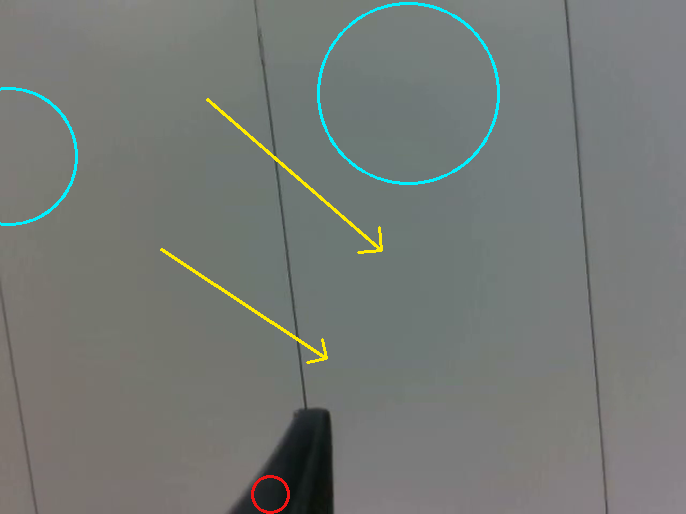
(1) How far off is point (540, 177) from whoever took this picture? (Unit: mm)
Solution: 878 mm
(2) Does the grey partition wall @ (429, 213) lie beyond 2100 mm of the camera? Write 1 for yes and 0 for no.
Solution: 0
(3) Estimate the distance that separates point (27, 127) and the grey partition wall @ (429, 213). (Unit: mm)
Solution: 548 mm
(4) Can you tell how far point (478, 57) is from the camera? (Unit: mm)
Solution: 866 mm
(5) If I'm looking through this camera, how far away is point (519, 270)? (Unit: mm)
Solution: 891 mm
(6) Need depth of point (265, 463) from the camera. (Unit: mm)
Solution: 914 mm
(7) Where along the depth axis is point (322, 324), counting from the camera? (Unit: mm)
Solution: 904 mm
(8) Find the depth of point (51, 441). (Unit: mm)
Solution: 916 mm
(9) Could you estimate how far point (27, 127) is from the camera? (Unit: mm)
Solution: 883 mm
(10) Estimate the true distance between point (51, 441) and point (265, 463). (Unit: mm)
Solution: 295 mm
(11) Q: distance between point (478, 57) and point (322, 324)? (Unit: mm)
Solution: 413 mm
